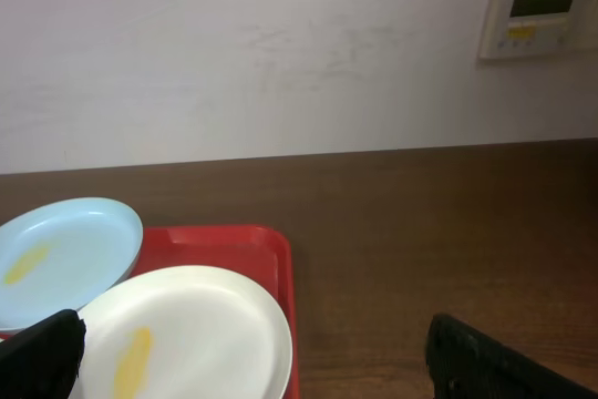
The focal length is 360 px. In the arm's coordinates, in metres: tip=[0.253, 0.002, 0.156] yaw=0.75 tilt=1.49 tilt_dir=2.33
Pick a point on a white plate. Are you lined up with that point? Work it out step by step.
White plate: pixel (200, 331)
Going straight down, the gripper lands: below the picture
Gap right in the picture: about -0.058 m
Gap up in the picture: about 0.142 m
Picture right, in the arm's axes = (cos(yaw), sin(yaw)) = (cos(0.75), sin(0.75)) = (0.732, 0.682)
Picture up, in the arm's axes = (-sin(yaw), cos(yaw)) = (-0.682, 0.732)
Move = gap right * picture right + gap up * picture up = -0.058 * (0.732, 0.682) + 0.142 * (-0.682, 0.732) = (-0.139, 0.064) m
Goal = tip + move = (0.253, 0.002) + (-0.139, 0.064) = (0.114, 0.066) m
Distance to move = sqrt((-0.139)^2 + 0.064^2) = 0.153 m
Lined up (within 0.02 m)? 0.153 >= 0.02, so no
